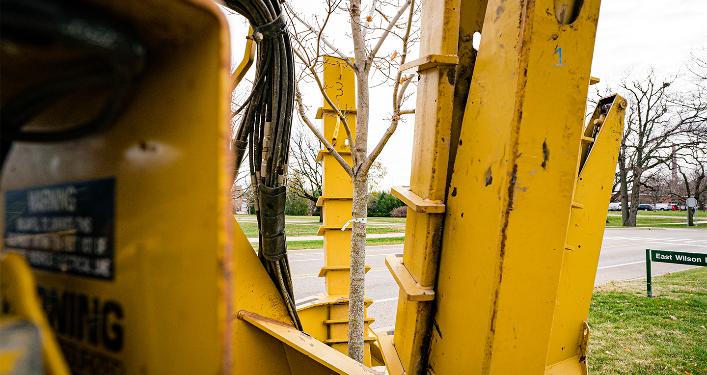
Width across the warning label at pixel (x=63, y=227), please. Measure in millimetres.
257 mm
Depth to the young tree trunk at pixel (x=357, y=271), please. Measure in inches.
81.7 in
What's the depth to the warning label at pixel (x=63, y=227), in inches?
37.7 in
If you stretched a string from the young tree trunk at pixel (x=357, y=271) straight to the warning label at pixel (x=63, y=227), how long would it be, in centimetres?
136.4 cm
